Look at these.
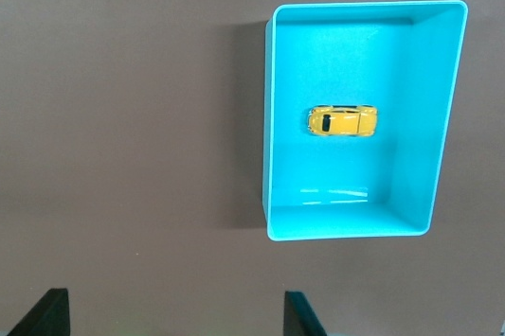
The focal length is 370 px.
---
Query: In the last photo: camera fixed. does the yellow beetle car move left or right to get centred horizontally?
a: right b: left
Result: b
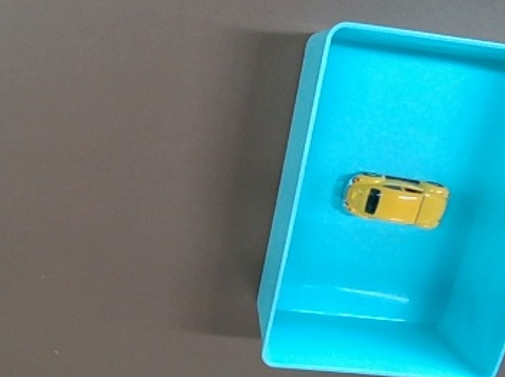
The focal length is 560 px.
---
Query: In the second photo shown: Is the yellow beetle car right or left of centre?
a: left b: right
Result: b
